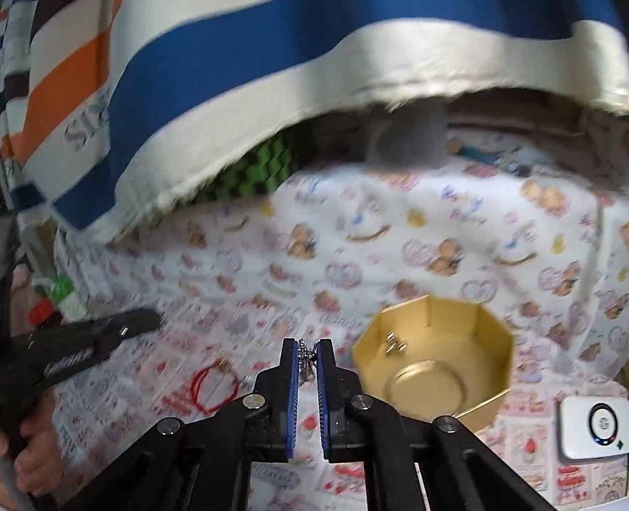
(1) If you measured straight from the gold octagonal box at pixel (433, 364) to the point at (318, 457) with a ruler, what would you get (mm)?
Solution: approx. 119 millimeters
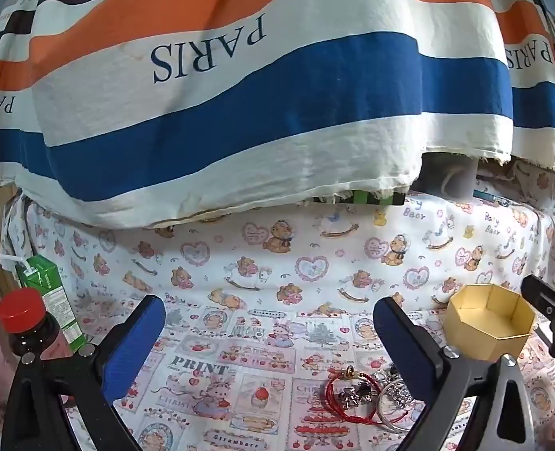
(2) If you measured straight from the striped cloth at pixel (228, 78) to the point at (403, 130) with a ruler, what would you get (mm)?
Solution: approx. 144 millimeters
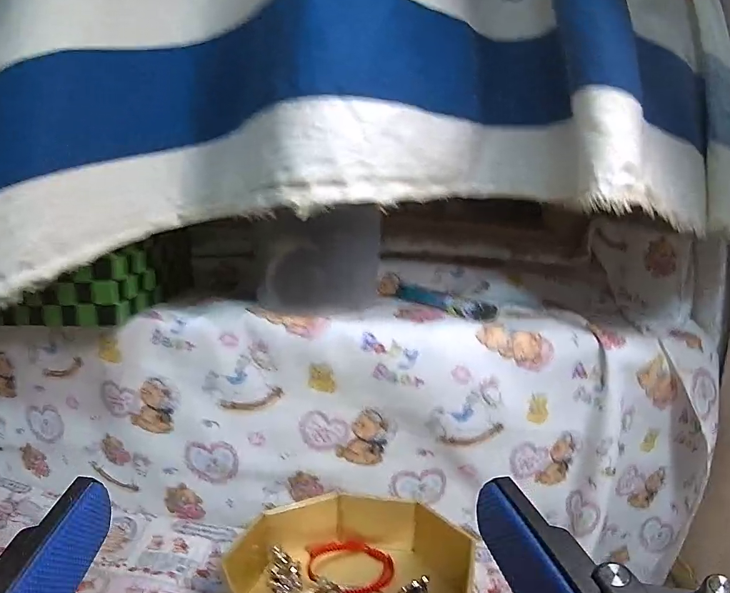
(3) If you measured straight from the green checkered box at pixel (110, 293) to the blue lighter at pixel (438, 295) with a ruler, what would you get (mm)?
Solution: approx. 197 millimeters
